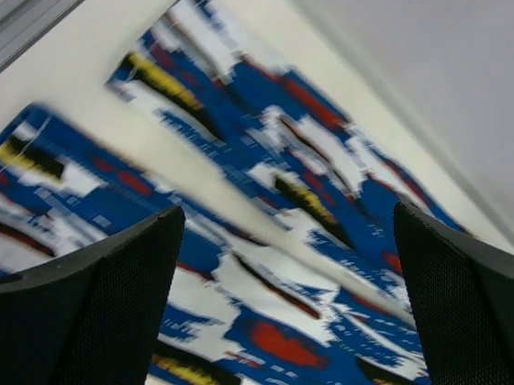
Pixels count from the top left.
[request] Depth reading at the fabric @ [251, 318]?
A) 1747 millimetres B) 835 millimetres C) 399 millimetres
[reply] C) 399 millimetres
[request] Determine whether the fabric @ [251, 318] is positioned to the right of the gripper in the frame.
A) No B) Yes
[reply] A) No
